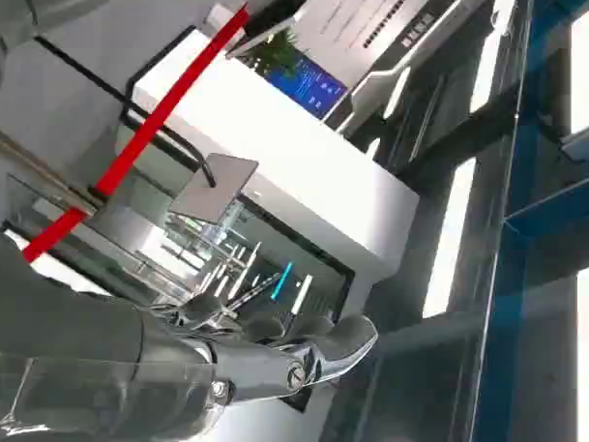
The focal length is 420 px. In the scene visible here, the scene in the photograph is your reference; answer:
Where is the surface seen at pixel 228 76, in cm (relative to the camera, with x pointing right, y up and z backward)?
(-61.4, 133.6, -384.3)

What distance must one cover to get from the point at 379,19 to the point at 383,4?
0.743 feet

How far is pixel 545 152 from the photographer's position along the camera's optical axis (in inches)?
108.67

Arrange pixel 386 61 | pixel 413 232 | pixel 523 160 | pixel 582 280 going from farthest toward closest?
pixel 386 61
pixel 413 232
pixel 523 160
pixel 582 280

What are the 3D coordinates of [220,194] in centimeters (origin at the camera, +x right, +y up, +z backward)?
(-26.1, 9.1, -144.6)

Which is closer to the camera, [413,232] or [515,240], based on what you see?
[515,240]

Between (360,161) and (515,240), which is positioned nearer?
(515,240)

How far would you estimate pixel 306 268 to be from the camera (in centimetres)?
415.6

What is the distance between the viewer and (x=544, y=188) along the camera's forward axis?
2.597 metres

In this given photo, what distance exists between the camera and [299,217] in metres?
3.844

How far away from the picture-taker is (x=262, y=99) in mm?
3898

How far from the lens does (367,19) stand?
5.689 metres

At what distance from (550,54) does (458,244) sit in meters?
1.855

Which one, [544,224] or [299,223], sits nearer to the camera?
[544,224]

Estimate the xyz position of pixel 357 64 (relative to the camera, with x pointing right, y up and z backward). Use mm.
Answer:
(847, 2136, -5734)

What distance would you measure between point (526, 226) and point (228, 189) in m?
1.808

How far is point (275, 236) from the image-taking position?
4.188m

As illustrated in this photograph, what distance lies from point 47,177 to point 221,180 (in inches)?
23.63

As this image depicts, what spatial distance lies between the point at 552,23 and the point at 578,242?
2.628 meters

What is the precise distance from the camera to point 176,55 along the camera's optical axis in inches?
139.81

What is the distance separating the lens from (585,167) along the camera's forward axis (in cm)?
243.5

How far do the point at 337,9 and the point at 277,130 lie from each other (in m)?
2.778

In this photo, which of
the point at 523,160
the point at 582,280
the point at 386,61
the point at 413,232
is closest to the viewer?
the point at 582,280
